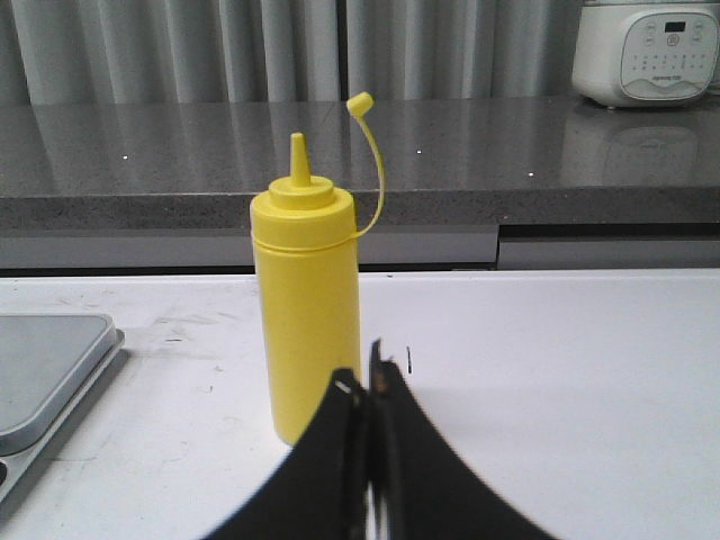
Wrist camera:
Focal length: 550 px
depth to the uncapped bottle at (x=304, y=327): 32.2 centimetres
which farther pixel (x=316, y=488) vs pixel (x=350, y=95): pixel (x=350, y=95)
pixel (x=377, y=435) camera depth: 8.8 centimetres
pixel (x=686, y=370) vs pixel (x=63, y=65) farther: pixel (x=63, y=65)
front-most of pixel (x=34, y=523), pixel (x=253, y=65): pixel (x=34, y=523)
pixel (x=686, y=370) to the uncapped bottle at (x=304, y=327) dist: 30.7 centimetres
